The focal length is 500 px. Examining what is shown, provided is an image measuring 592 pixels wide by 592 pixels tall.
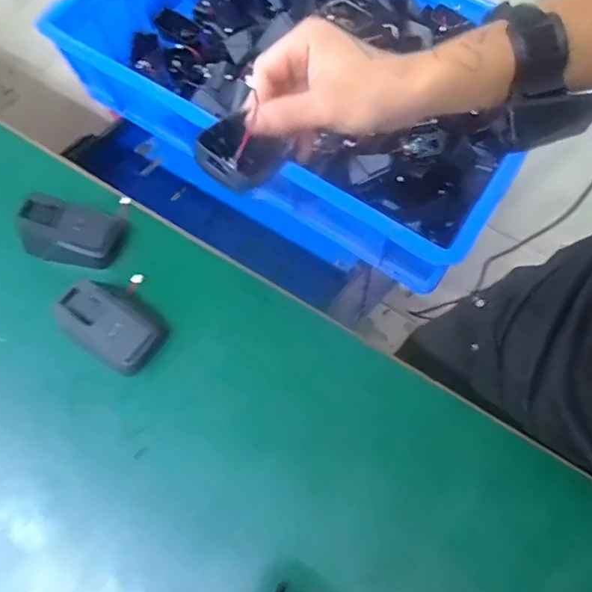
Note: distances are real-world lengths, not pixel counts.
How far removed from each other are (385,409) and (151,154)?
0.657 metres

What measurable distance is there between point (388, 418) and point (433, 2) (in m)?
0.607

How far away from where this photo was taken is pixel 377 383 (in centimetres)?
35.3

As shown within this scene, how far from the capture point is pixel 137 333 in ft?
1.151

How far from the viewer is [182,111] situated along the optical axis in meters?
0.611

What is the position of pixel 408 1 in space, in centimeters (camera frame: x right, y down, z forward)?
(15.2, -39.8, 62.1)

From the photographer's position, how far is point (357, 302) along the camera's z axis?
1.090m

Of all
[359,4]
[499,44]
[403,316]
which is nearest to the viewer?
[499,44]

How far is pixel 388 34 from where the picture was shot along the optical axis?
2.065ft

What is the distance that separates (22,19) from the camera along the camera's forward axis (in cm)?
136.6

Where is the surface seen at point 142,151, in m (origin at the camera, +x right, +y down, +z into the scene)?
(-0.256, -0.245, 0.835)

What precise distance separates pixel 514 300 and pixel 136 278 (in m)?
0.300

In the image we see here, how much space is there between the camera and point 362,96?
0.983ft

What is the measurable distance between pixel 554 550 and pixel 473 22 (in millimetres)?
662

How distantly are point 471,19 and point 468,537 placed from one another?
66.2cm

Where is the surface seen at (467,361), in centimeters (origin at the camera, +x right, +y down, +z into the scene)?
(14.3, 5.3, 41.0)

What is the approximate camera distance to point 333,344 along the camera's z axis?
1.187 feet

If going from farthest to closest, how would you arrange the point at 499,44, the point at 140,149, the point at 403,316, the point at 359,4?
the point at 403,316, the point at 140,149, the point at 359,4, the point at 499,44

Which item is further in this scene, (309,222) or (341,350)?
(309,222)

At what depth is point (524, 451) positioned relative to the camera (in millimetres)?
327

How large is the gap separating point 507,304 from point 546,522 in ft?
0.545

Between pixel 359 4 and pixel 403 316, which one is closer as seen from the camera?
pixel 359 4

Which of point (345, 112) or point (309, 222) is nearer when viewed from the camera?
point (345, 112)
